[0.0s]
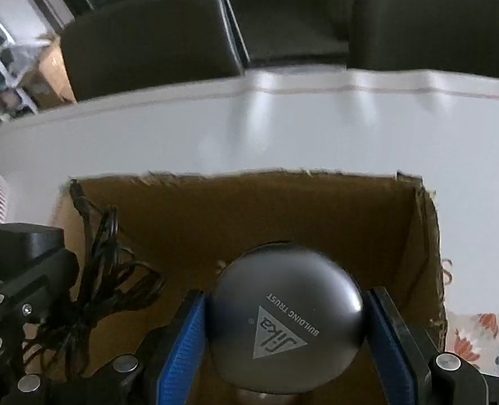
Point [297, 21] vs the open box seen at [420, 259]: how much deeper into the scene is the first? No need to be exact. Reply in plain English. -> How much farther point [297, 21] is than the open box seen at [420, 259] from the camera: 58 inches.
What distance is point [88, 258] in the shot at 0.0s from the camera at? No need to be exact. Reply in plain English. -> The estimated depth of point [88, 258] in the shot at 0.0s from the camera is 6 inches.
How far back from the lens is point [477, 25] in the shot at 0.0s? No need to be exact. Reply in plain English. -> The camera sees point [477, 25] in the shot at 0.0s at a depth of 17 inches.
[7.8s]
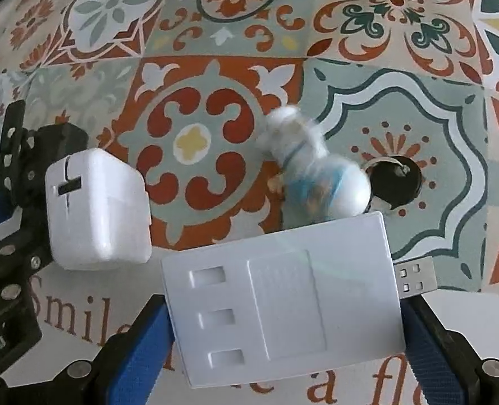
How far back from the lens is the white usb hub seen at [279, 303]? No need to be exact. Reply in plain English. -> The distance from the camera to the white usb hub seen at [279, 303] is 4 inches.
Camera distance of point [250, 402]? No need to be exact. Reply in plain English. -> Looking through the camera, point [250, 402] is about 5 inches away.
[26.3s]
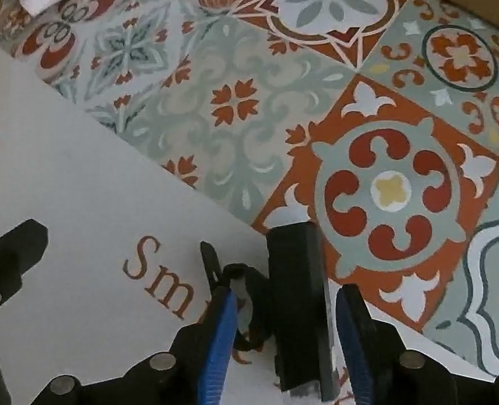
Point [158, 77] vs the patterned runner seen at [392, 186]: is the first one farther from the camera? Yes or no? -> Yes.
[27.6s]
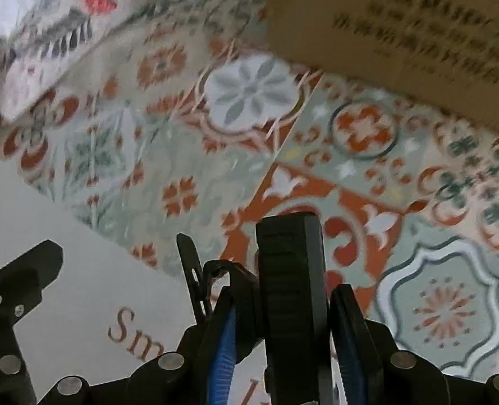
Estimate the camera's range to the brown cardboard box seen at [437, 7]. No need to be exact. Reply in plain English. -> Looking through the camera, the brown cardboard box seen at [437, 7] is about 6 inches away.
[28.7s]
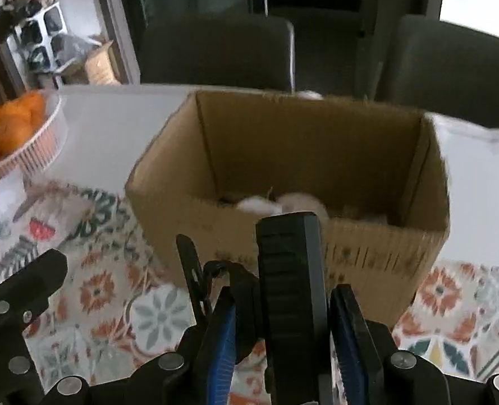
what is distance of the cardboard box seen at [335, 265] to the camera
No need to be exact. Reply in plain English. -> Looking through the camera, the cardboard box seen at [335, 265] is about 9 inches away.
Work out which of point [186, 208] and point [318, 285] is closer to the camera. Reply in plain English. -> From the camera's viewpoint, the closer of point [186, 208] and point [318, 285] is point [318, 285].
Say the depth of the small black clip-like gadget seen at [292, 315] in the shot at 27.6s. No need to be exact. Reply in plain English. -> In camera coordinates, the small black clip-like gadget seen at [292, 315] in the shot at 27.6s has a depth of 4 inches.
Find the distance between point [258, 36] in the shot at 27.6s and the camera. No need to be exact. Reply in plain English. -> The picture puts point [258, 36] in the shot at 27.6s at a depth of 11 inches.
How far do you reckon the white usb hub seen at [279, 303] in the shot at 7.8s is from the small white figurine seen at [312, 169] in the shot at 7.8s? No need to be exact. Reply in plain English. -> From the white usb hub seen at [279, 303] in the shot at 7.8s to the small white figurine seen at [312, 169] in the shot at 7.8s it is 2 inches.
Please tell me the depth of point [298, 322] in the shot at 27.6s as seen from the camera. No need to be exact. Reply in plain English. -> By my estimate, point [298, 322] in the shot at 27.6s is 4 inches from the camera.
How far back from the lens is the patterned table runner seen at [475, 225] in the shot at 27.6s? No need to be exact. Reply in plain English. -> The camera depth at the patterned table runner seen at [475, 225] in the shot at 27.6s is 7 inches.
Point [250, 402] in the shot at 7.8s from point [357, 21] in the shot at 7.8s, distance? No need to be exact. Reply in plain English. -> From point [250, 402] in the shot at 7.8s to point [357, 21] in the shot at 7.8s it is 7 inches.
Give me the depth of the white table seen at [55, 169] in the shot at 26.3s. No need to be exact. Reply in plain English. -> The estimated depth of the white table seen at [55, 169] in the shot at 26.3s from the camera is 8 inches.
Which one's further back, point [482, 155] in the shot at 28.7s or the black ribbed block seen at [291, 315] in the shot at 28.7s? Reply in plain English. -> Of point [482, 155] in the shot at 28.7s and the black ribbed block seen at [291, 315] in the shot at 28.7s, the camera is farther from point [482, 155] in the shot at 28.7s.
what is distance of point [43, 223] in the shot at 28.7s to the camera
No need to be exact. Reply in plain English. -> The distance between the camera and point [43, 223] in the shot at 28.7s comes out to 15 inches.
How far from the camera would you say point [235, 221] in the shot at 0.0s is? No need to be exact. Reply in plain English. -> Measured from the camera, point [235, 221] in the shot at 0.0s is 9 inches away.
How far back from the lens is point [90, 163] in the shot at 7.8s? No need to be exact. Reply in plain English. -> The picture puts point [90, 163] in the shot at 7.8s at a depth of 5 inches.
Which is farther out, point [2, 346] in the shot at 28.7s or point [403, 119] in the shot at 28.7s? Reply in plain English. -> From the camera's viewpoint, the farther of point [2, 346] in the shot at 28.7s and point [403, 119] in the shot at 28.7s is point [403, 119] in the shot at 28.7s.
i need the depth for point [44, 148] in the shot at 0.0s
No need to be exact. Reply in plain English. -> The picture puts point [44, 148] in the shot at 0.0s at a depth of 21 inches.
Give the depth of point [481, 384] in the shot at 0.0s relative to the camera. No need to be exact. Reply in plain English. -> Along the camera's viewing axis, point [481, 384] in the shot at 0.0s is 2 inches out.
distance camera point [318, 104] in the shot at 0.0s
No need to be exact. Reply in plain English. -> From the lens, point [318, 104] in the shot at 0.0s is about 16 inches away.
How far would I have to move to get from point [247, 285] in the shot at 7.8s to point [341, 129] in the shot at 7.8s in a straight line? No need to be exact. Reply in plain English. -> The vector from point [247, 285] in the shot at 7.8s to point [341, 129] in the shot at 7.8s has a length of 3 inches.
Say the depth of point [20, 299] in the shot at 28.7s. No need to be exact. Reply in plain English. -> Relative to the camera, point [20, 299] in the shot at 28.7s sits at a depth of 4 inches.
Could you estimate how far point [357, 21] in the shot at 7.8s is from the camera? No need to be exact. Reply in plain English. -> The z-distance from the camera to point [357, 21] in the shot at 7.8s is 6 inches.
